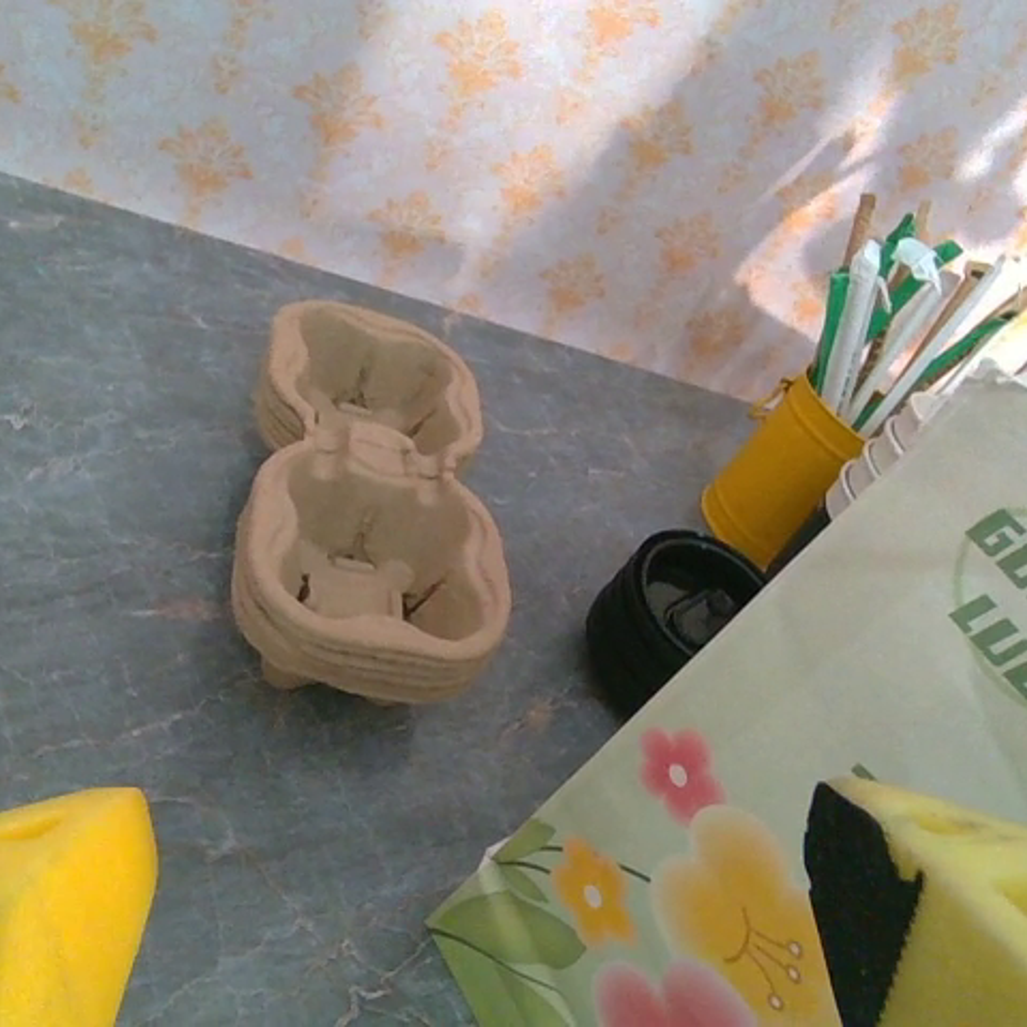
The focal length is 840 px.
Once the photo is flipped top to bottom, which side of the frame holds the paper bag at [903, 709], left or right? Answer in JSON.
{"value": "right"}
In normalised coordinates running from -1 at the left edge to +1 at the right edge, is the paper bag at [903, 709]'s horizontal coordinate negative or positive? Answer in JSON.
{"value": "positive"}
